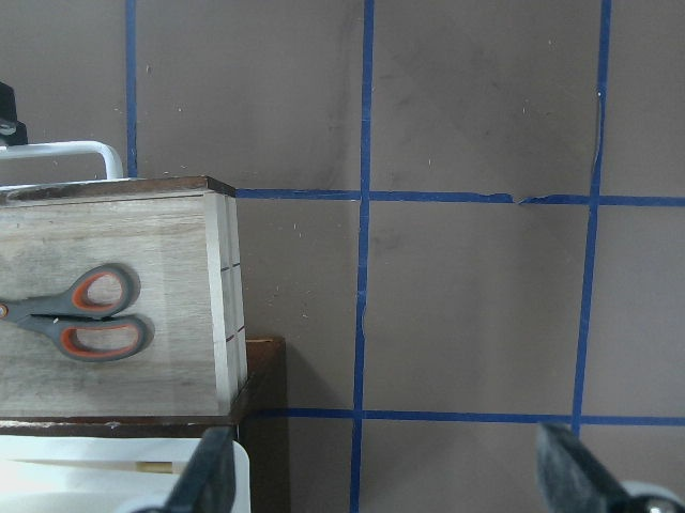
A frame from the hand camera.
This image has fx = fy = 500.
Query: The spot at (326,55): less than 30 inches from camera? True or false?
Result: true
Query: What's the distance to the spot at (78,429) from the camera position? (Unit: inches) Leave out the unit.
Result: 13.0
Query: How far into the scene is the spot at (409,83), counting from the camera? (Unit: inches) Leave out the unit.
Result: 19.8
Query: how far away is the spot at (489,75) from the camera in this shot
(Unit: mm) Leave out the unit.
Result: 502
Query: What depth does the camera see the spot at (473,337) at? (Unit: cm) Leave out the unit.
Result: 53.2
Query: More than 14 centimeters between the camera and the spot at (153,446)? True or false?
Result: true
